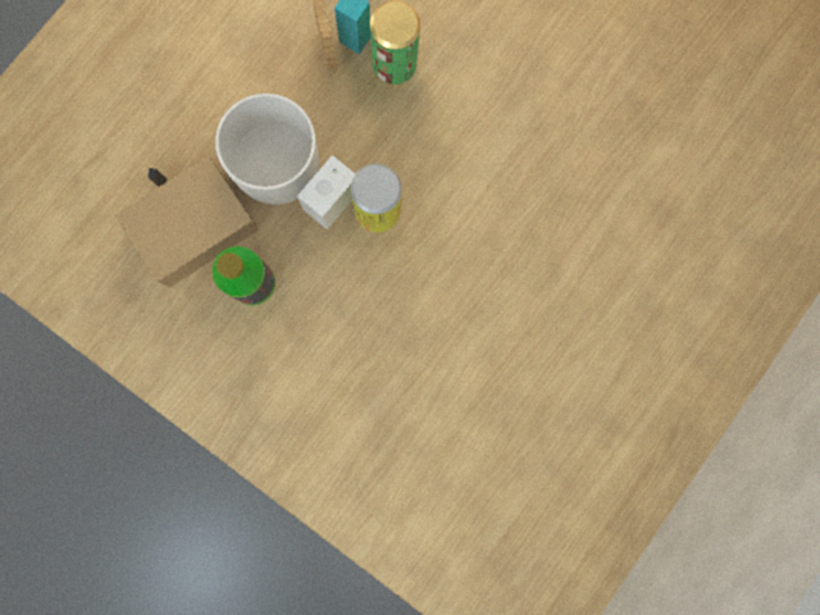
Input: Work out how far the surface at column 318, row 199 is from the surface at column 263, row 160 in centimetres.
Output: ~14 centimetres
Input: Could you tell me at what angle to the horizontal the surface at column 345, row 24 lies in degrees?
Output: ~90 deg
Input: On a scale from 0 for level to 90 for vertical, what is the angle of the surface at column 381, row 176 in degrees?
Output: ~0 deg
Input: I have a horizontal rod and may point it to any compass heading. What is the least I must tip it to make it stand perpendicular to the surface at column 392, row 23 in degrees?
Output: ~90 deg
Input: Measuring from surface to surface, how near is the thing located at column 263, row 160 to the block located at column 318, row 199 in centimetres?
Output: ~1 centimetre
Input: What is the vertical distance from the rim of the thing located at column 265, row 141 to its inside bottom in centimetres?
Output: ~9 centimetres
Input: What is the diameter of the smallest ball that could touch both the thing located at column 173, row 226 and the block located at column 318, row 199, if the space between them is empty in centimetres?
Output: ~7 centimetres
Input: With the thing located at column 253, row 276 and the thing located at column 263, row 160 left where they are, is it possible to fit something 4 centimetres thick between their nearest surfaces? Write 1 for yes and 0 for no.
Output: 1
